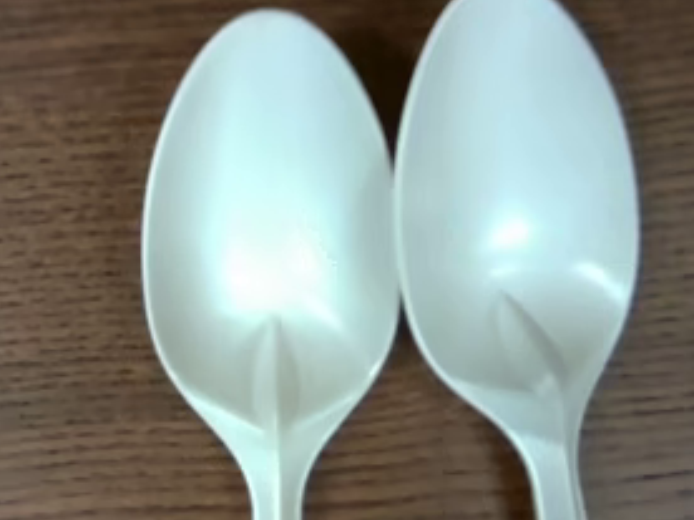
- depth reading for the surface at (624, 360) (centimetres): 13
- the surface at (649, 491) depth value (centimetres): 14
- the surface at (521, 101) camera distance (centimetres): 12
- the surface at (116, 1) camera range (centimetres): 12
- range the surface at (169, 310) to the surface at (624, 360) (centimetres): 7
